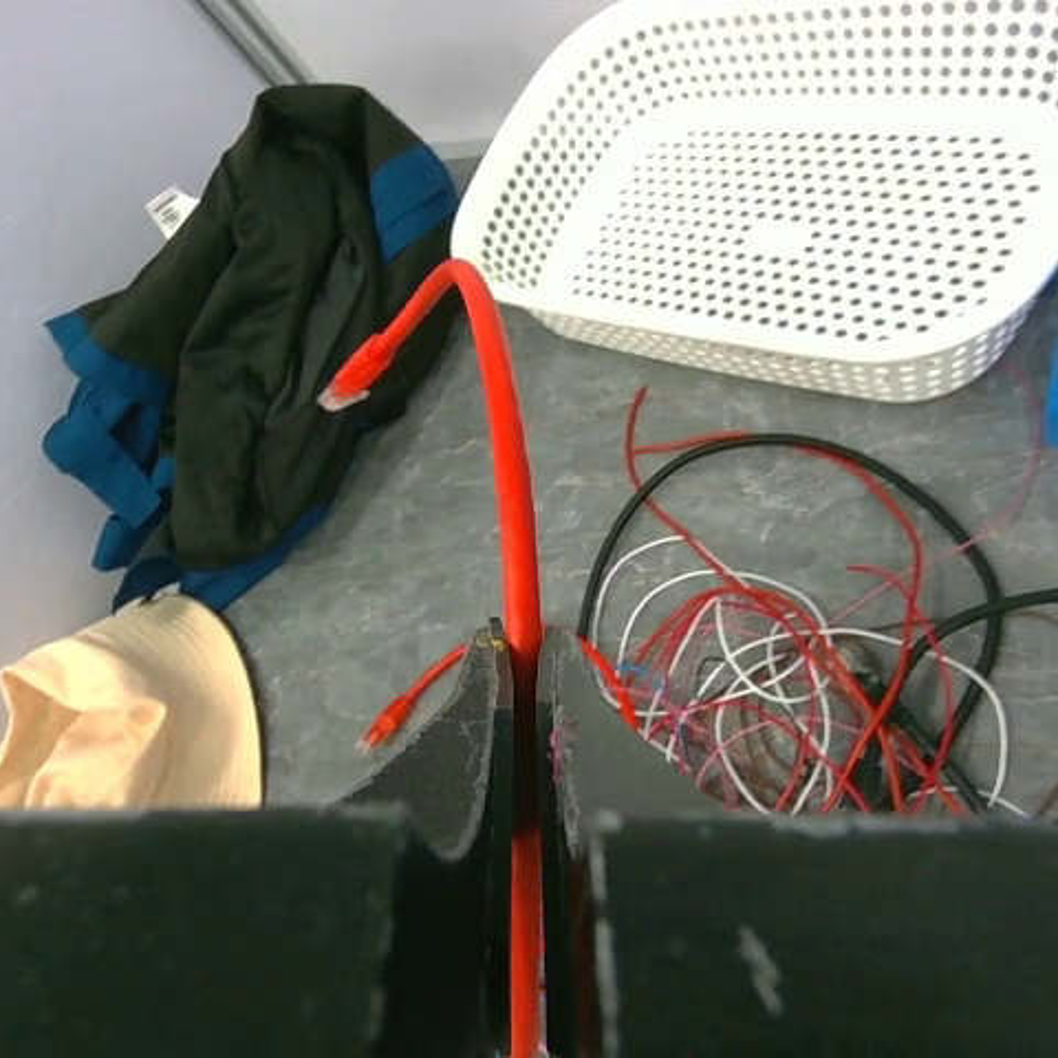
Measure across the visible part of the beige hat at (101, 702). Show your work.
Actual span ≈ 17.6 cm
Edges: (8, 704), (252, 700)
Span in the image = √((252 − 8)² + (704 − 700)²) = 244 px
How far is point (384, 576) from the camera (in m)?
0.585
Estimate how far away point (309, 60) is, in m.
0.748
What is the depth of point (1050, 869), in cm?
3.2
